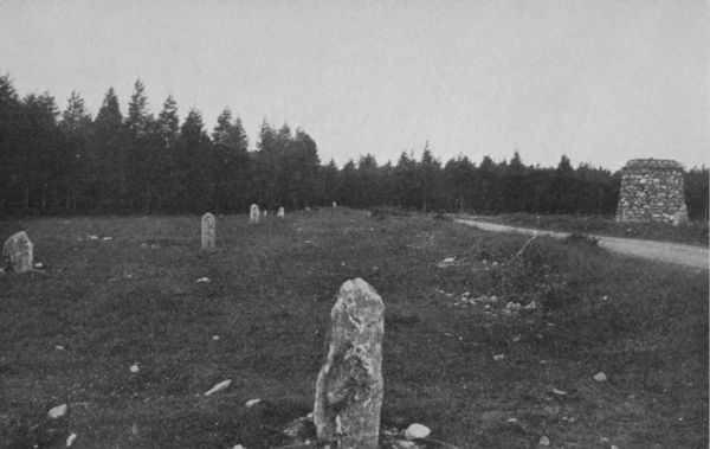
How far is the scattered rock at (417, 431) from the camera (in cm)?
707.8
